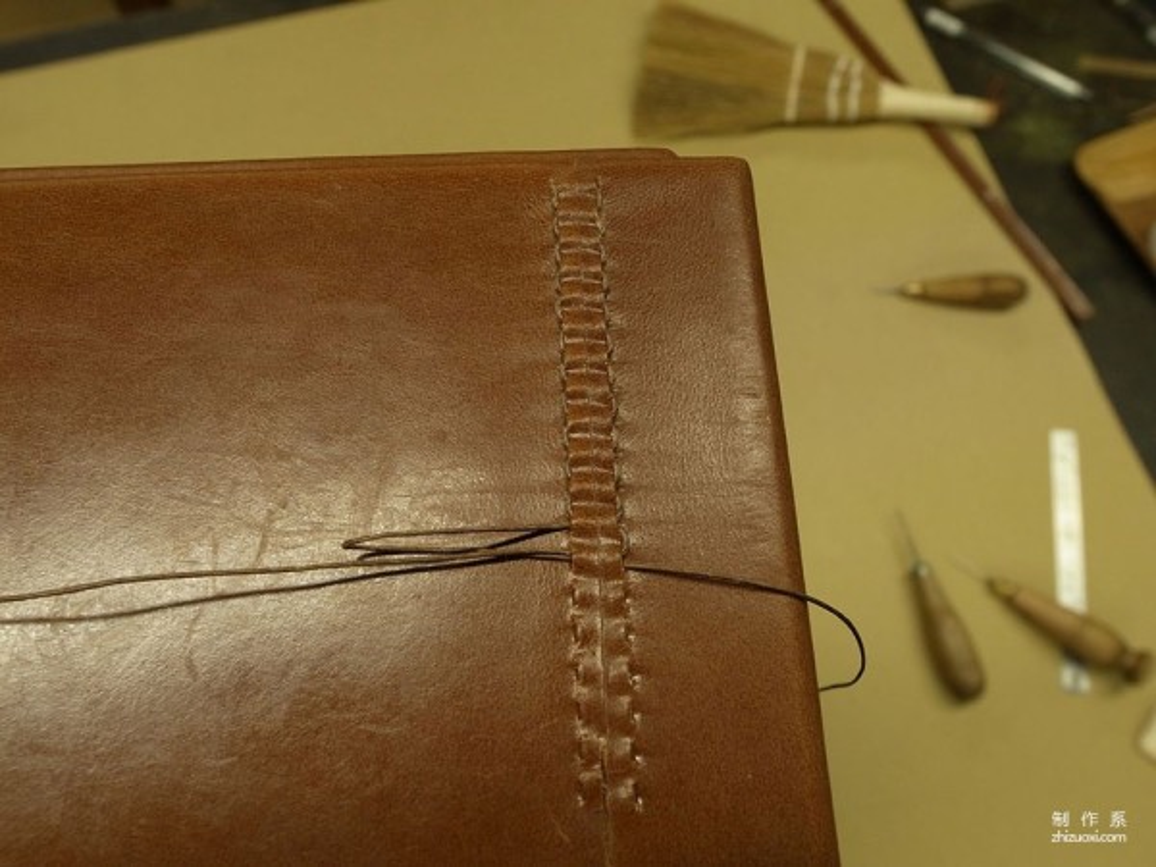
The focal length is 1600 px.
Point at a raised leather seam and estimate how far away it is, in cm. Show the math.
Pixel: (592, 503)
Edges: (575, 185), (609, 827)
Apparent size = √((609 − 575)² + (827 − 185)²) = 643 px
Physical size ≈ 28.0 cm
Depth = focal length × physical size ÷ apparent size = 1600 × 28.0 ÷ 643 = 69.7 cm
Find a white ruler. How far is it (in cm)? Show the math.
Pixel: (1068, 542)
Edges: (1062, 430), (1076, 692)
Apparent size = √((1076 − 1062)² + (692 − 430)²) = 262 px
Physical size ≈ 15.9 cm
Depth = focal length × physical size ÷ apparent size = 1600 × 15.9 ÷ 262 = 97.1 cm
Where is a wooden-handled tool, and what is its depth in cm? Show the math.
Pixel: (945, 630)
Edges: (900, 515), (972, 698)
Apparent size = √((972 − 900)² + (698 − 515)²) = 197 px
Physical size ≈ 11.3 cm
Depth = focal length × physical size ÷ apparent size = 1600 × 11.3 ÷ 197 = 91.8 cm
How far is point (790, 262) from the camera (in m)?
1.035
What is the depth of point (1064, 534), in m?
0.971
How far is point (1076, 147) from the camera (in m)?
1.108
